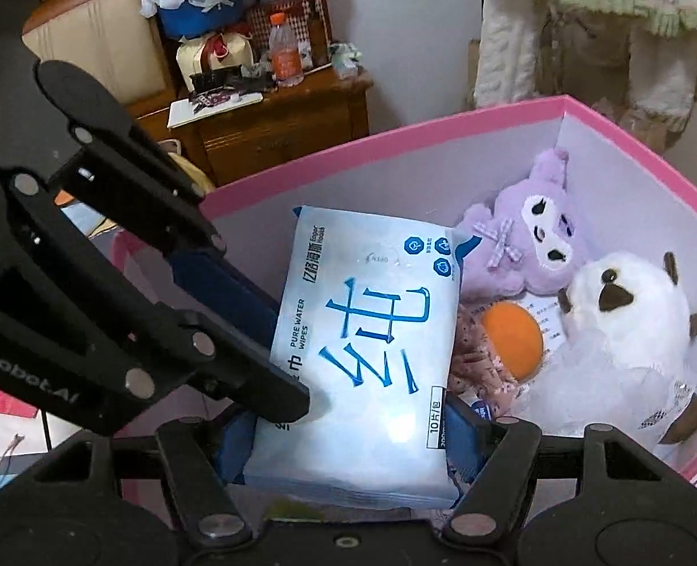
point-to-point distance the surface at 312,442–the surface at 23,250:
3.9in
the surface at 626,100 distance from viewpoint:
31.8in
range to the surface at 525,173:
10.4in
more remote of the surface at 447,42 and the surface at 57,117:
The surface at 447,42
